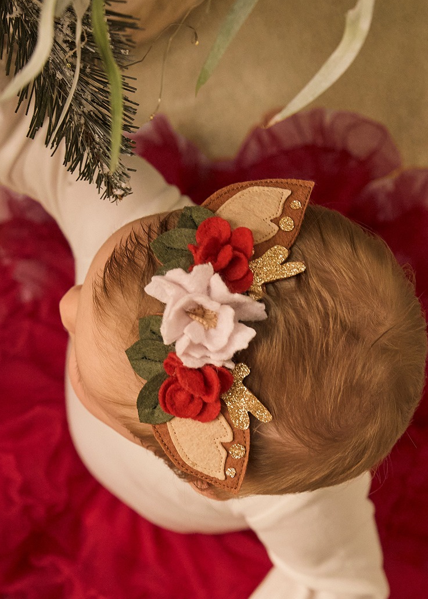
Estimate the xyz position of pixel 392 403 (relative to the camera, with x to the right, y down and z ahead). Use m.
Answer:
(0.12, 0.07, 0.58)

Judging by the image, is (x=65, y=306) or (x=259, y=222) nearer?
(x=259, y=222)

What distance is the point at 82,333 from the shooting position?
632mm

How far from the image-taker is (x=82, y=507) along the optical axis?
0.88 metres

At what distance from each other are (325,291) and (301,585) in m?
0.36

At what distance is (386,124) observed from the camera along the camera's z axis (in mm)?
1158

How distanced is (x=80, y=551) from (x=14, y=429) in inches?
6.0

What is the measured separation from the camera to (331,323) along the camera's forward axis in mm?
537

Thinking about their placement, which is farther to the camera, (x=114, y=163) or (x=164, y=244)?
(x=164, y=244)

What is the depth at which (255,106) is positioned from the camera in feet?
3.78

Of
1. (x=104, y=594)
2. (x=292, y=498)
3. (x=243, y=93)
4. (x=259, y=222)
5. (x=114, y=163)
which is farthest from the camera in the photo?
(x=243, y=93)

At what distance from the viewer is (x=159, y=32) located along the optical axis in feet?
3.42

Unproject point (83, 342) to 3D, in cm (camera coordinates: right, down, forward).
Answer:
(-10, 3, 62)

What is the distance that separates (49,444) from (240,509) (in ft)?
0.83

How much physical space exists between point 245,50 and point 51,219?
0.41 m

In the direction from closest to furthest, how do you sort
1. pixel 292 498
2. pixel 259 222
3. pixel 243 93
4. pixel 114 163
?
1. pixel 114 163
2. pixel 259 222
3. pixel 292 498
4. pixel 243 93

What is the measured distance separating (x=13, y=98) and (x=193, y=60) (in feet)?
1.43

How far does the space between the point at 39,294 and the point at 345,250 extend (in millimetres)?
451

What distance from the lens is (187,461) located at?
56 centimetres

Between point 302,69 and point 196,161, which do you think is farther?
point 302,69

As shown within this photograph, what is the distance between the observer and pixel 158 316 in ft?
1.78

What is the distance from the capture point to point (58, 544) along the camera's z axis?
867 mm

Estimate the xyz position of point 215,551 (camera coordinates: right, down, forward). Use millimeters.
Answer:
(2, 271, 859)
